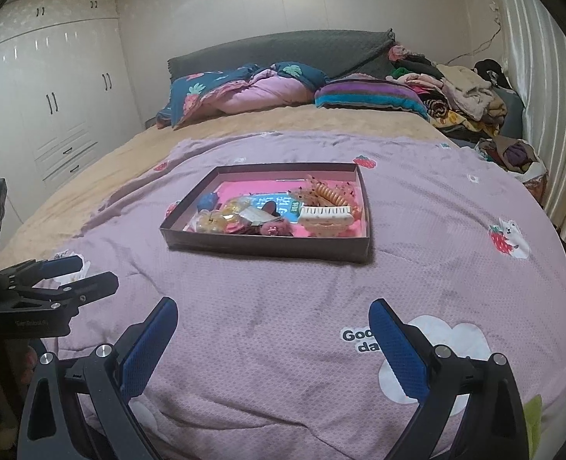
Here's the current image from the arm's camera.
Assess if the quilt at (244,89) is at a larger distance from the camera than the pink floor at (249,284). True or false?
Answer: true
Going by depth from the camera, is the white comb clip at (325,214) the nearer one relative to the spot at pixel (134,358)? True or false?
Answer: false
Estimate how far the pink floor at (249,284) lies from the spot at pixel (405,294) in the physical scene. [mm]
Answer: 182 millimeters
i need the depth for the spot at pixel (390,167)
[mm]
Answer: 481 millimeters
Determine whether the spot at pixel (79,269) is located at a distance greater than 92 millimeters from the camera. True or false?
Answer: true
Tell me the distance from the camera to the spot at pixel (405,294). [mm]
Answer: 234 millimeters
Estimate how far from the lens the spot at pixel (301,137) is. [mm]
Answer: 685 millimeters
